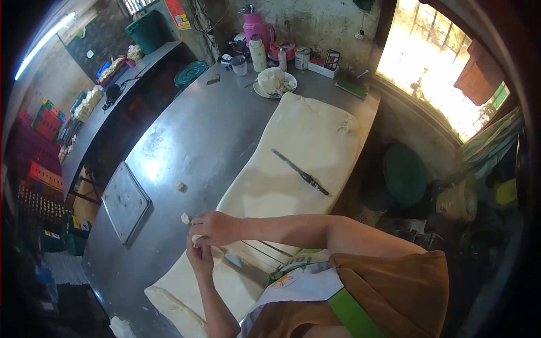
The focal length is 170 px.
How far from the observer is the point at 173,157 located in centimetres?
83.0

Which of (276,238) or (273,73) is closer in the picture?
(276,238)

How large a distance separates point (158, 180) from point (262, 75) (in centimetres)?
79.8

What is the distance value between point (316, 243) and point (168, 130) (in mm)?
1002

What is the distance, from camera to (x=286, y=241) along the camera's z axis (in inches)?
14.65

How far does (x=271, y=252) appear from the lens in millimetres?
579

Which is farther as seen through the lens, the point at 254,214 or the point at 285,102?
the point at 285,102

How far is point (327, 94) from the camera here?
886 millimetres

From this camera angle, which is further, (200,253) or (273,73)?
(273,73)

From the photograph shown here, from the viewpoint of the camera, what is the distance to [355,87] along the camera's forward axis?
84.6 cm

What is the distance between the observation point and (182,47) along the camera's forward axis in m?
1.525

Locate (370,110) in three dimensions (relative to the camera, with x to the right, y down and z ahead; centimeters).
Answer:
(60.6, -35.3, 81.9)

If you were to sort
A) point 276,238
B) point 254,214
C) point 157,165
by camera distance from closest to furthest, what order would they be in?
1. point 276,238
2. point 254,214
3. point 157,165

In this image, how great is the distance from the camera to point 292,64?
3.229ft

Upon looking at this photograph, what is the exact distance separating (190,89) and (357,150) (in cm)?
111.0

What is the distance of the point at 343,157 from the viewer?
713 millimetres

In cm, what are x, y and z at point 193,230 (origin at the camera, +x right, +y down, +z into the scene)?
(-17.8, 14.5, 38.4)

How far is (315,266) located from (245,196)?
410 mm

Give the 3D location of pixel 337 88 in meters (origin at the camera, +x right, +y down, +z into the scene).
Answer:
(0.429, -0.493, 0.880)

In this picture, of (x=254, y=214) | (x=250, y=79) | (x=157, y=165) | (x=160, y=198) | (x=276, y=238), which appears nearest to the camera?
(x=276, y=238)

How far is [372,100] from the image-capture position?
2.713ft

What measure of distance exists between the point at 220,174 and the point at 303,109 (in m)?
0.501

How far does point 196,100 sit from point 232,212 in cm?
77.2
